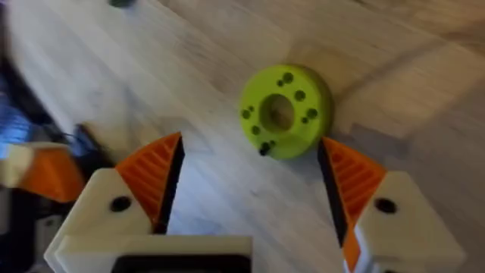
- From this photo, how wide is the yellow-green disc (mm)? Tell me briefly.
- To fit around the yellow-green disc, the fingers should spread 89mm.
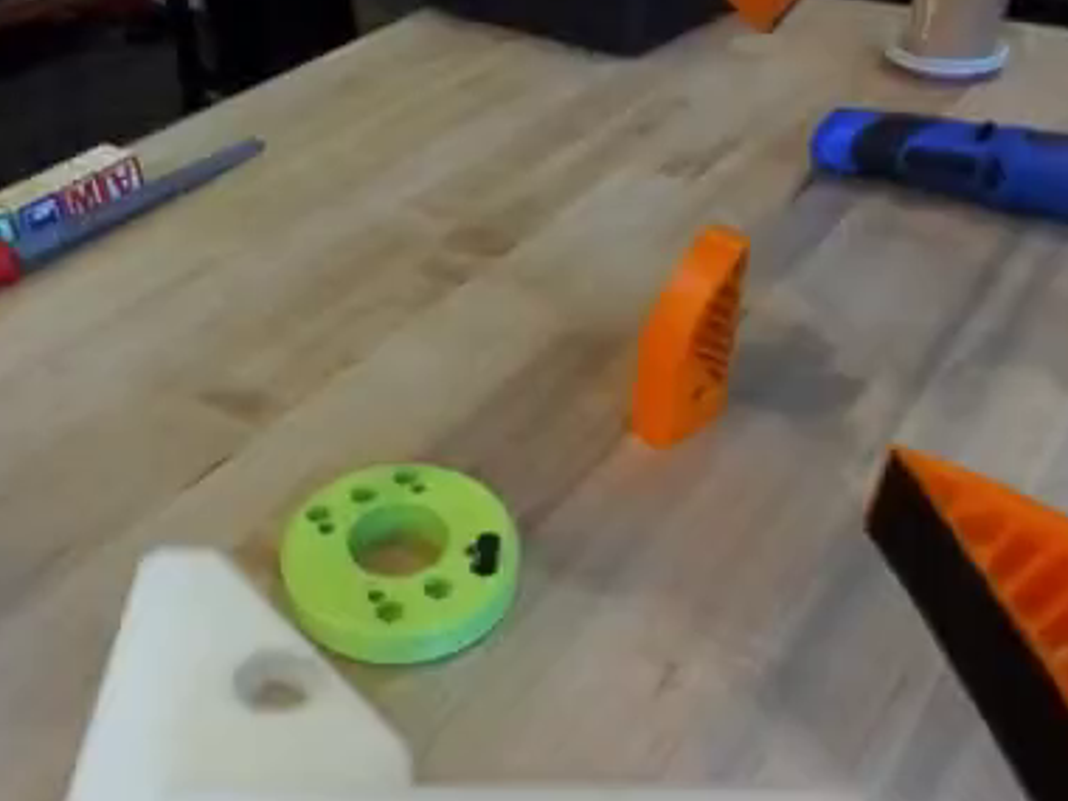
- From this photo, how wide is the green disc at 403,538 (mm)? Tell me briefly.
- To fit around the green disc at 403,538, the fingers should spread 86mm.
